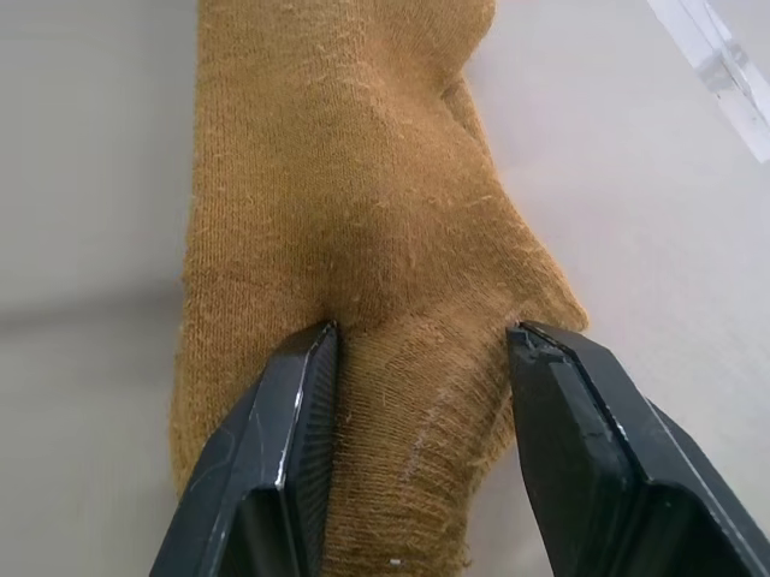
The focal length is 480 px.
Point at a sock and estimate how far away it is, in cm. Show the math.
Location: (351, 204)
Opposite edges: (184, 271), (574, 299)
Span in the image = sqrt((574 - 184)^2 + (299 - 271)^2) = 391 px
Physical span ≈ 8.6 cm
Depth = focal length * physical span / span in the image = 480 * 8.6 / 391 = 10.6 cm
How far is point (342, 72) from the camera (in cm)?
10.6
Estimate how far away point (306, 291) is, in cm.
9.5
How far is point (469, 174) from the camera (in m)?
0.112
